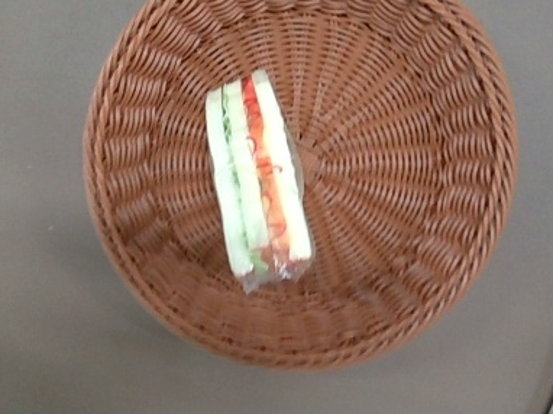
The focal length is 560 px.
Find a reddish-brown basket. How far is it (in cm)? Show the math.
Pixel: (385, 70)
Endpoints: (84, 151), (514, 151)
Apparent size = 514 - 84 = 430 px
Physical size: about 28.9 cm
Distance = focal length * physical size / apparent size = 560 * 28.9 / 430 = 37.6 cm
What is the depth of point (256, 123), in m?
0.352
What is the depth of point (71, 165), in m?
0.436
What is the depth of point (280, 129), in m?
0.350
